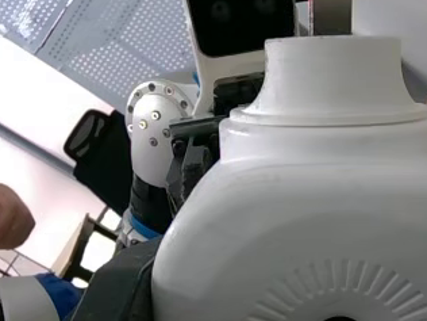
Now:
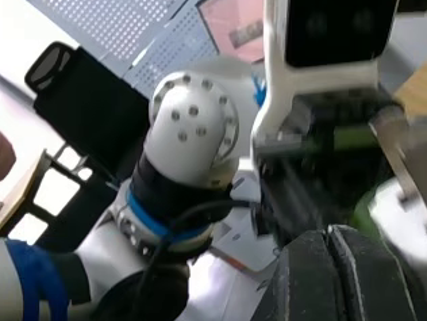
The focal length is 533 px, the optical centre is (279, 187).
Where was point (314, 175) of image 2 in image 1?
hidden
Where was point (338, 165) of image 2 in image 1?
hidden
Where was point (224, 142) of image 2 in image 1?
hidden
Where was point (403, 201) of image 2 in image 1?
moved
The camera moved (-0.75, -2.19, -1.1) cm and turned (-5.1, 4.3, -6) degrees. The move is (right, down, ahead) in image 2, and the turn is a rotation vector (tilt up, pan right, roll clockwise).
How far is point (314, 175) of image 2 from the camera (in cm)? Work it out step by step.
Same point in image 1: hidden, so can't triangulate
Depth by eye ≈ 19.5 cm
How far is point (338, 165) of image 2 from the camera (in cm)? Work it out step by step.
Same point in image 1: hidden, so can't triangulate
Depth by eye ≈ 19.9 cm
